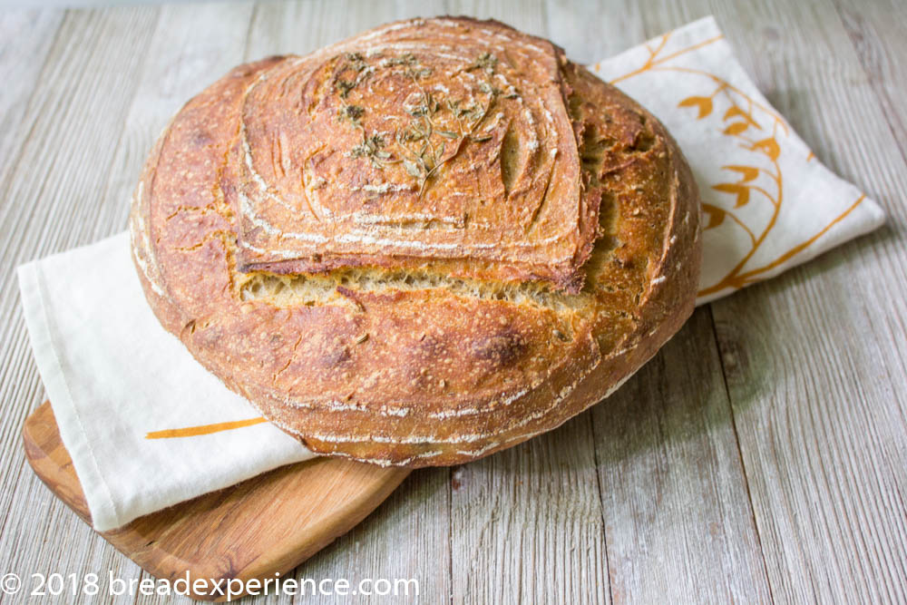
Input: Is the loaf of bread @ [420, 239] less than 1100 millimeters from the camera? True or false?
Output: true
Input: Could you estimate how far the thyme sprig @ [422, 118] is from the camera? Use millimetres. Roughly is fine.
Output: roughly 480 millimeters
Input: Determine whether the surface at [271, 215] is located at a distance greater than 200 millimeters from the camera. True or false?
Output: true
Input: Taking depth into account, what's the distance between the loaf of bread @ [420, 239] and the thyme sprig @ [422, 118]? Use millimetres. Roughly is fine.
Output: roughly 57 millimeters
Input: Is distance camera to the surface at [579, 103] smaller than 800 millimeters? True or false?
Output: true
